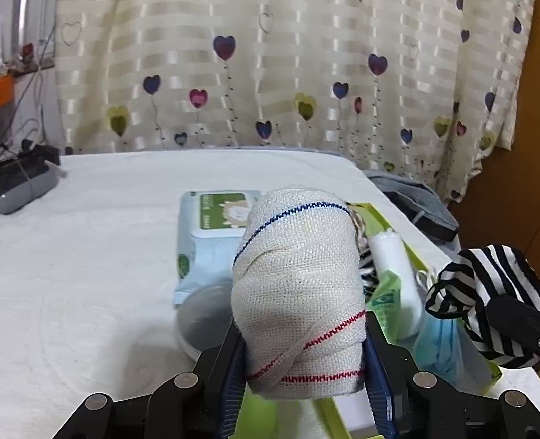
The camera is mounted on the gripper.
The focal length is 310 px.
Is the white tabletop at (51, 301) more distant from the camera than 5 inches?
Yes.
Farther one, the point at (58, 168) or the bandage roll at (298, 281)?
The point at (58, 168) is more distant.
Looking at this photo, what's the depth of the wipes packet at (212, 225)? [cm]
Approximately 26.7 centimeters.
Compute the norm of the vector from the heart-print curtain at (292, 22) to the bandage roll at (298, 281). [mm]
Close to 736 millimeters.
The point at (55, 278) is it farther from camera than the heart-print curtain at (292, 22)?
No.
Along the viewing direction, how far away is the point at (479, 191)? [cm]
The depth is 92.3 centimeters.
